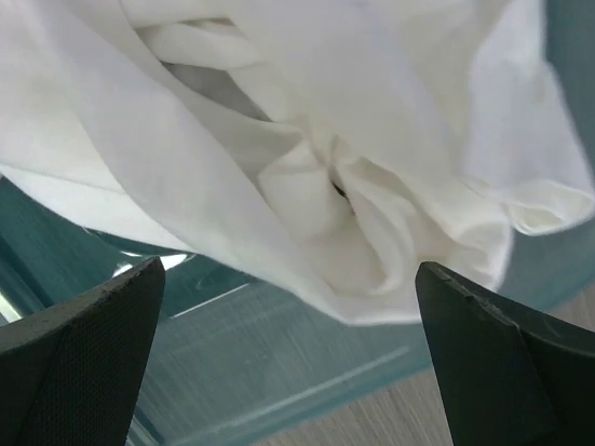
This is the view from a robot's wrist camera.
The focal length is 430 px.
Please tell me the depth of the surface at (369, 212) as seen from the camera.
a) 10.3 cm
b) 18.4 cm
b) 18.4 cm
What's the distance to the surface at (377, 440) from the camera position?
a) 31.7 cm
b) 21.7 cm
a) 31.7 cm
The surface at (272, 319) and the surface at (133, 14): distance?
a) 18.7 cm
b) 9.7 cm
a) 18.7 cm
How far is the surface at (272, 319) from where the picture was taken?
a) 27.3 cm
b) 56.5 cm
a) 27.3 cm
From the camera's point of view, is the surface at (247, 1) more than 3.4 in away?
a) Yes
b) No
a) Yes
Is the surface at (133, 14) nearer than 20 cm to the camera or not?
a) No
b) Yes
b) Yes
